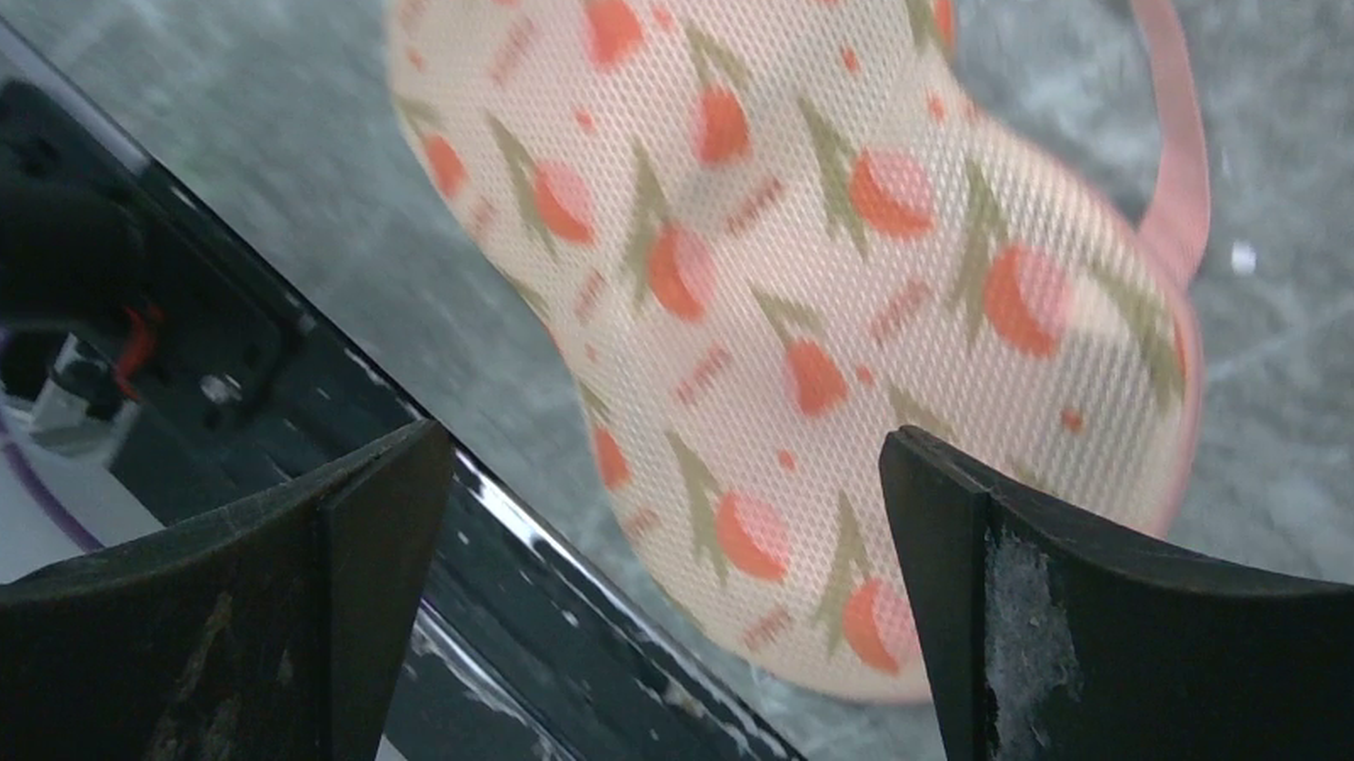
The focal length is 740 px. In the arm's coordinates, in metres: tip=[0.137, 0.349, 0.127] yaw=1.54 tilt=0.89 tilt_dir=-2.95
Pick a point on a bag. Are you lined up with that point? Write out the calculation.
Bag: at (815, 268)
Where the gripper would land, going straight down: (739, 412)
Error right in the image ≈ 0.024 m
Error up in the image ≈ 0.042 m
Image right, in the arm's axes = (cos(yaw), sin(yaw)) = (cos(1.54), sin(1.54)) = (0.031, 1.000)
Image up, in the arm's axes = (-sin(yaw), cos(yaw)) = (-1.000, 0.031)
Move = error right * image right + error up * image up = 0.024 * (0.031, 1.000) + 0.042 * (-1.000, 0.031) = (-0.041, 0.025) m
Goal = tip + move = (0.137, 0.349) + (-0.041, 0.025) = (0.096, 0.374) m
Length of the move = sqrt((-0.041)^2 + 0.025^2) = 0.048 m
Lined up (within 0.02 m)? 0.048 >= 0.02, so no
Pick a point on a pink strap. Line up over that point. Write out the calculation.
Pink strap: at (1175, 219)
Where the gripper would land, going straight down: (739, 412)
Error right in the image ≈ 0.130 m
Error up in the image ≈ 0.060 m
Image right, in the arm's axes = (cos(yaw), sin(yaw)) = (cos(1.54), sin(1.54)) = (0.031, 1.000)
Image up, in the arm's axes = (-sin(yaw), cos(yaw)) = (-1.000, 0.031)
Move = error right * image right + error up * image up = 0.130 * (0.031, 1.000) + 0.060 * (-1.000, 0.031) = (-0.056, 0.132) m
Goal = tip + move = (0.137, 0.349) + (-0.056, 0.132) = (0.081, 0.481) m
Length of the move = sqrt((-0.056)^2 + 0.132^2) = 0.143 m
Already lined up (within 0.02 m)? 0.143 >= 0.02, so no
